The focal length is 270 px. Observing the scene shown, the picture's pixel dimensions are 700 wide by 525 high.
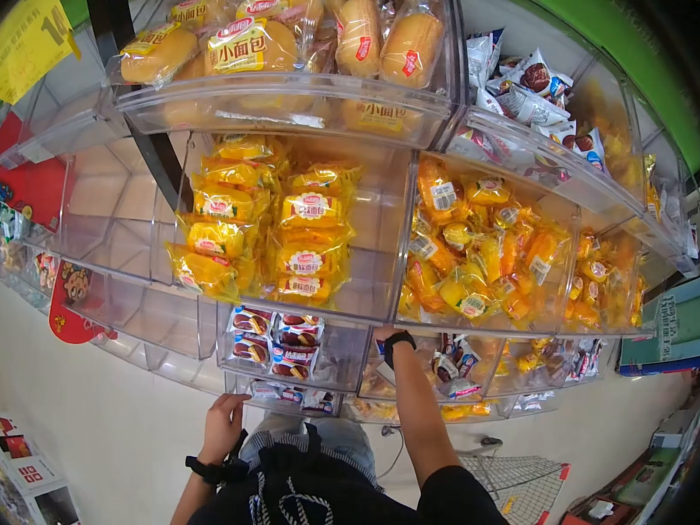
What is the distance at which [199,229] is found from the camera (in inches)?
11.41

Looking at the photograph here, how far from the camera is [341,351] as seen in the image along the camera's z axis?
0.760m

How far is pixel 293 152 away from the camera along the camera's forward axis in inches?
15.55

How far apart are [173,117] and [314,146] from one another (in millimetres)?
244

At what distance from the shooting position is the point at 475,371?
0.610 metres

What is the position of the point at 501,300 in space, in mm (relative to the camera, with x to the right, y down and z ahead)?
(252, 62, 393)

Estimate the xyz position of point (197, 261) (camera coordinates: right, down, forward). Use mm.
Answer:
(-180, -2, 282)

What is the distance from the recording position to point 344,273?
0.377m

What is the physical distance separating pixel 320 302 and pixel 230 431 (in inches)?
10.03

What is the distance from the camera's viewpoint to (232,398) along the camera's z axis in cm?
36.6

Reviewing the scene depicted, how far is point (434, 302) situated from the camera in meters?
0.398

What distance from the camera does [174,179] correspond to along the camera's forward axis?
0.289 meters

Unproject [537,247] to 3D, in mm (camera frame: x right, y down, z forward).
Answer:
(317, -27, 372)

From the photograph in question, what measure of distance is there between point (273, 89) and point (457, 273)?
1.043ft

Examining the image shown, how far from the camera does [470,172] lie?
435mm
